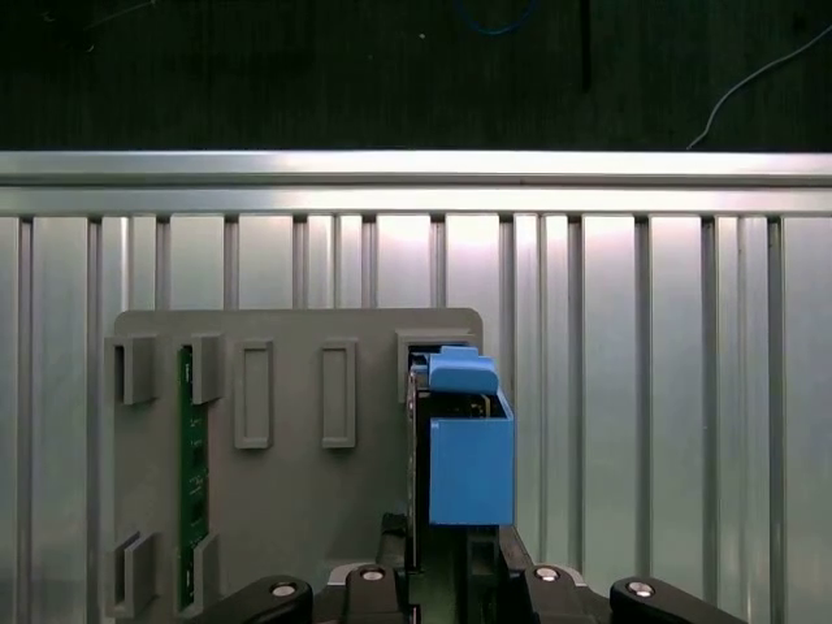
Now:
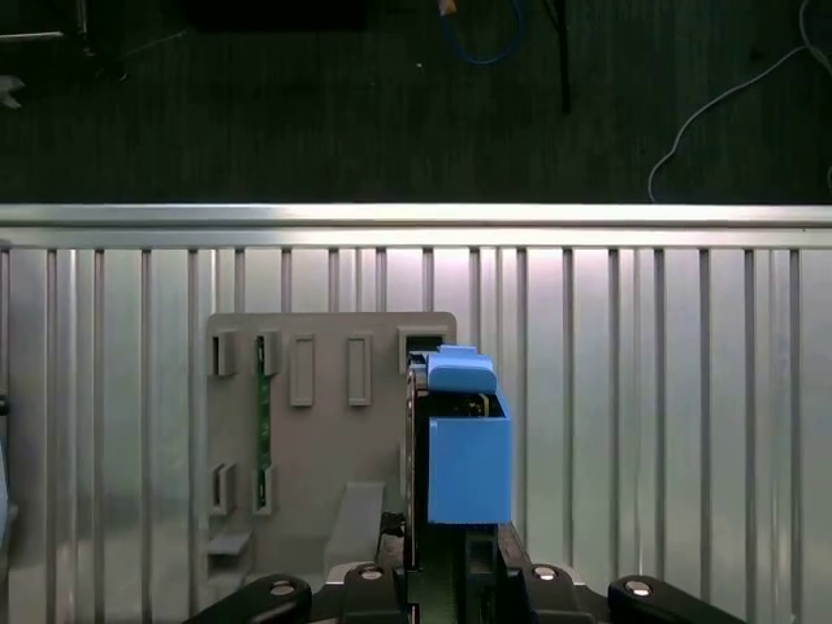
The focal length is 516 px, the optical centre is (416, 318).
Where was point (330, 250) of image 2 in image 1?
[295, 218]
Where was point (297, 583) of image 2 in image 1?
on the gripper
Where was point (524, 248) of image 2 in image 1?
[579, 216]
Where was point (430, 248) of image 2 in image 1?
[442, 216]
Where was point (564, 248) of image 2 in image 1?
[637, 216]
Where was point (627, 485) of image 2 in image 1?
[728, 561]
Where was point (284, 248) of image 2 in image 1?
[227, 216]
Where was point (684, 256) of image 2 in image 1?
[811, 227]
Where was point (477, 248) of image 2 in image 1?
[511, 216]
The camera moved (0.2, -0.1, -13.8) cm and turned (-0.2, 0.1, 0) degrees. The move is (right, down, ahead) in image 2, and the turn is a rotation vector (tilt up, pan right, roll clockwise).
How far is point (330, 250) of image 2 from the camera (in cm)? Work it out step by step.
Same point in image 1: (295, 218)
Lens distortion: small
Corrected for the turn = (295, 218) rotated by (0.2, -0.1, 0) degrees = (294, 216)
Shift in x = 294 - 330 = -36 px
Pixels from centre = 294 - 416 = -122 px
Depth = (focal length × move right - pixels from centre × move ahead) / shift = (516 × 0.2 - (-122) × (-13.8)) / (-36) = (103.2 - 1683.6) / (-36) = -1580.4 / (-36) = 43.9 cm
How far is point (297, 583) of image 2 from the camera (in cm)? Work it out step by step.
Same point in image 1: it moves with the camera, so can't triangulate
Estimated depth ≈ 10.1 cm
